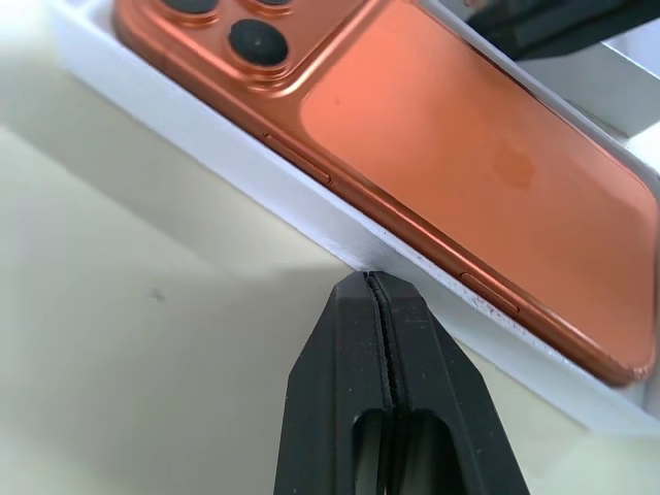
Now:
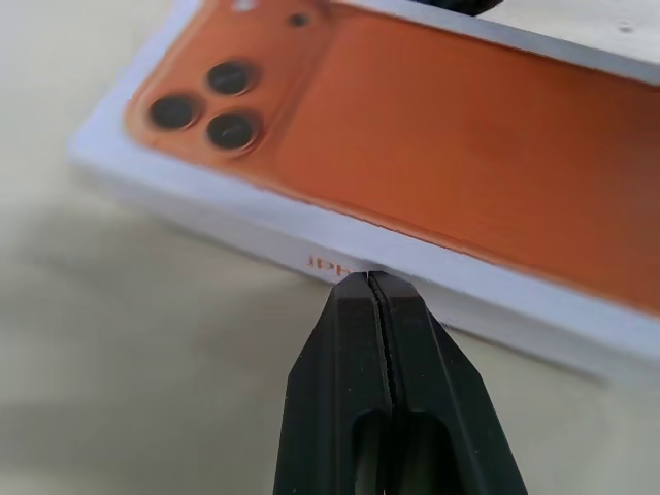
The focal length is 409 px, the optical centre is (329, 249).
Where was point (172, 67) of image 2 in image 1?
out of view
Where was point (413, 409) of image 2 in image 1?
on the gripper
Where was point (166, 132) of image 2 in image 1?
moved
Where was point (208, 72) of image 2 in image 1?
out of view
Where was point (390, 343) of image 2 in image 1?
on the gripper
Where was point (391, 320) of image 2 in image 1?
on the gripper
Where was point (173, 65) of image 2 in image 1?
out of view
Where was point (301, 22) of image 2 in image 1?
out of view
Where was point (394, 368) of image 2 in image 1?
on the gripper
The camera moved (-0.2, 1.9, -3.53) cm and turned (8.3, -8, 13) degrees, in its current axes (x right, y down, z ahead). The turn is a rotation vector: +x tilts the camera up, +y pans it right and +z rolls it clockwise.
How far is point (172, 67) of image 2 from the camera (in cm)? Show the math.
In image 1: out of view, so can't triangulate
Estimated depth ≈ 11.0 cm
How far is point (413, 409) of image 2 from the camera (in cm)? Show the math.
In image 1: it moves with the camera, so can't triangulate
Estimated depth ≈ 5.5 cm
